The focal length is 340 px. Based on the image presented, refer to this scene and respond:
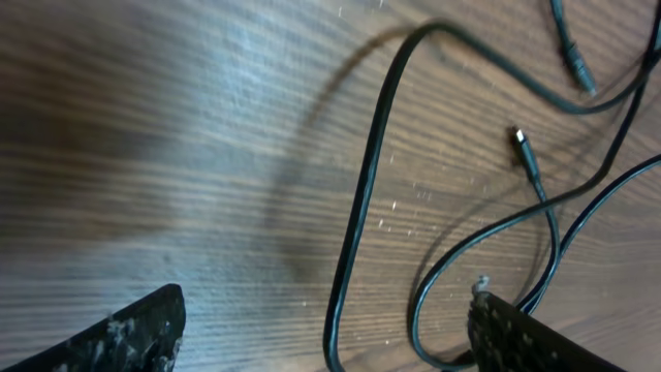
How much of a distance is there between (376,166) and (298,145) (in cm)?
3.8

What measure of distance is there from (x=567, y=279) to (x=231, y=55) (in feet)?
0.971

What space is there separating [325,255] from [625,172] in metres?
0.269

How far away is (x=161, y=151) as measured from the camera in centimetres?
10.9

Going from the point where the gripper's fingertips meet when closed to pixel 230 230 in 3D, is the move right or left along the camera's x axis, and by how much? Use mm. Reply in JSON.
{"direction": "left", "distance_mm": 37}

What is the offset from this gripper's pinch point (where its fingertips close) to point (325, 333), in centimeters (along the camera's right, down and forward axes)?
(-0.2, 3.5, 6.2)

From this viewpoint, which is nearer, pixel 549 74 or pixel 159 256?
pixel 159 256

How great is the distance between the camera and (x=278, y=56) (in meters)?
0.119

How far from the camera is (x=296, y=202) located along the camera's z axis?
13.7cm

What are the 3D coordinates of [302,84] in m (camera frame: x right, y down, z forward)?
(-0.011, -0.038, 0.125)

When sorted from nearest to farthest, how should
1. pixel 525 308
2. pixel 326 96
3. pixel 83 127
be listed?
1. pixel 83 127
2. pixel 326 96
3. pixel 525 308

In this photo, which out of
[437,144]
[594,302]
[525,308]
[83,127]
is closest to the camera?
[83,127]

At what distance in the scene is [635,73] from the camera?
23.6 cm

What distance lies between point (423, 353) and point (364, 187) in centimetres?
11.9

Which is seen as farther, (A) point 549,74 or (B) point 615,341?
(B) point 615,341

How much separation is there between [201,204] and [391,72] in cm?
9.2

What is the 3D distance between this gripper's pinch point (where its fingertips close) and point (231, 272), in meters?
0.052

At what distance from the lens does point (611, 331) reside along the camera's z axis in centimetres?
33.9

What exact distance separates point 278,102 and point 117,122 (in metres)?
0.052

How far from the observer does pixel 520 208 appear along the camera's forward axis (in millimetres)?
211

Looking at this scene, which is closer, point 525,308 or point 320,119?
point 320,119

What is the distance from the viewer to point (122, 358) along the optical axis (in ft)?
0.225

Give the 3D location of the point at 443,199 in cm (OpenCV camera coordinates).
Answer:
(5.9, 0.7, 17.6)

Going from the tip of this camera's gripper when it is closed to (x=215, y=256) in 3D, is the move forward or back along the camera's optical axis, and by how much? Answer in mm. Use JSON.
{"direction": "forward", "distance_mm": 31}

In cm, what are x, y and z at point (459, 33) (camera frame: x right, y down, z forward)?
(5.8, -7.0, 15.3)

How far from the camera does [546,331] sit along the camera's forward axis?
6.9 centimetres

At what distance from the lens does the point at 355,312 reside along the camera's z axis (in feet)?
0.549
